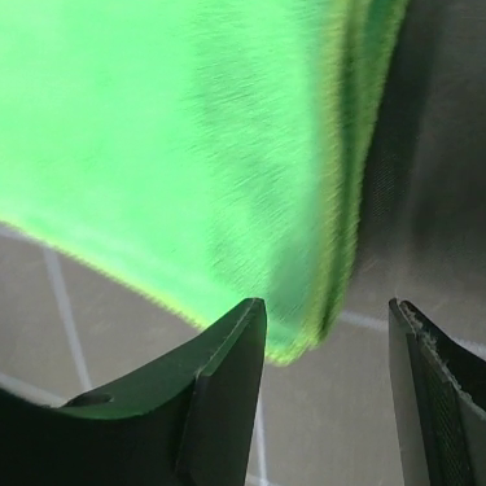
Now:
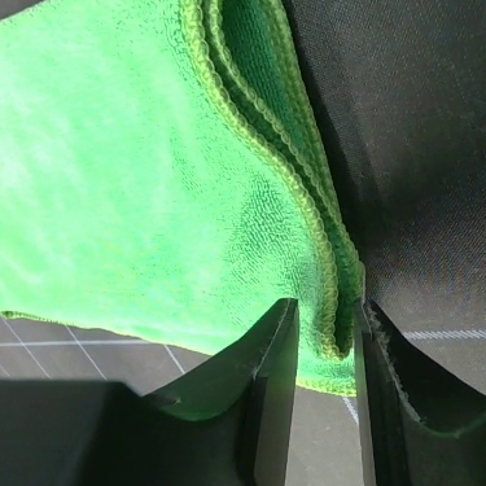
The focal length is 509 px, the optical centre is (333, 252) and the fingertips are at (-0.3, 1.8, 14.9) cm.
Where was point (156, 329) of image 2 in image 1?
[57, 227]
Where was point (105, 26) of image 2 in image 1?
out of view
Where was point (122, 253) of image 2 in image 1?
[71, 138]
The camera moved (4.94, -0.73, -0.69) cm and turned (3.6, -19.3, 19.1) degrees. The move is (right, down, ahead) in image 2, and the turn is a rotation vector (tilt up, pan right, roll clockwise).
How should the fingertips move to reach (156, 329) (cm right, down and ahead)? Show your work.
In image 1: (57, 227)
Lens distortion: small
Corrected for the turn = (57, 227) rotated by (-3.6, 19.3, -19.1) degrees = (259, 315)
Disparity in x = 259 − 156 = 103 px
Pixels from centre = 259 − 333 = -74 px
Depth = (focal length × move right − pixels from centre × move ahead) ÷ disparity = (509 × 4.94 − (-74) × (-0.69)) ÷ 103 = (2514.46 − 51.06) ÷ 103 = 2463.4 ÷ 103 = 23.9 cm
Right of the camera = (x − centre x) × depth ÷ focal length = (156 − 333) × 23.9 ÷ 509 = -8.3 cm
Down from the camera = (y − centre y) × depth ÷ focal length = (329 − 252) × 23.9 ÷ 509 = 3.6 cm
From the fingertips = (right, down, depth) − fingertips = (-8.3, 3.6, 23.9) − (-0.3, 1.8, 14.9) = (-8.0, 1.8, 9.0) cm
Between the fingers? no
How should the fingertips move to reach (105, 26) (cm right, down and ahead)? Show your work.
In image 1: out of view, so can't triangulate
Depth ≈ 13.6 cm
Right of the camera = (x − centre x) × depth ÷ focal length = (105 − 333) × 13.6 ÷ 509 = -6.1 cm
Down from the camera = (y − centre y) × depth ÷ focal length = (26 − 252) × 13.6 ÷ 509 = -6.0 cm
From the fingertips = (right, down, depth) − fingertips = (-6.1, -6.0, 13.6) − (-0.3, 1.8, 14.9) = (-5.8, -7.8, -1.3) cm
Between the fingers? no
